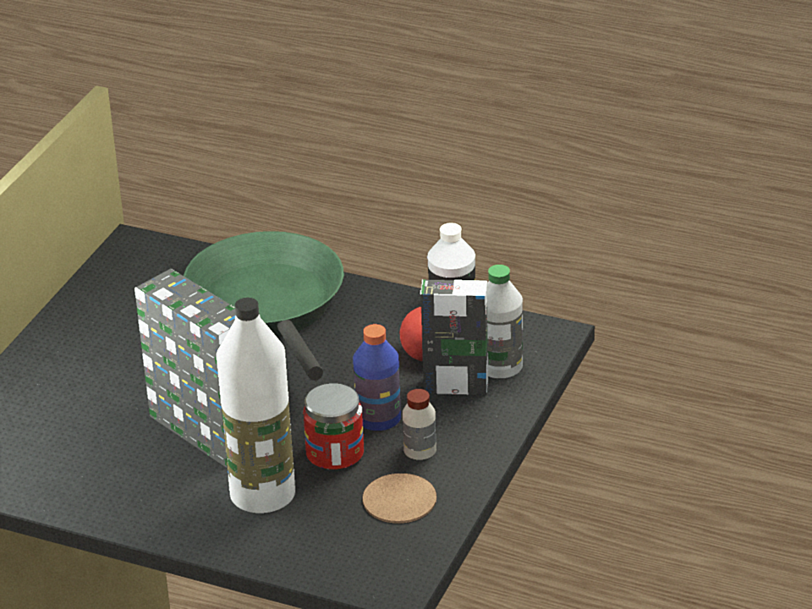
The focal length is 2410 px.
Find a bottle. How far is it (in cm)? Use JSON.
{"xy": [377, 380], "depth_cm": 330.0}
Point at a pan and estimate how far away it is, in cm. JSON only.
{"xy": [274, 279], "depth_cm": 365.3}
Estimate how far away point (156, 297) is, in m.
3.244
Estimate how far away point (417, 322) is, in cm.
343.7
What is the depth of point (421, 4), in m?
6.312
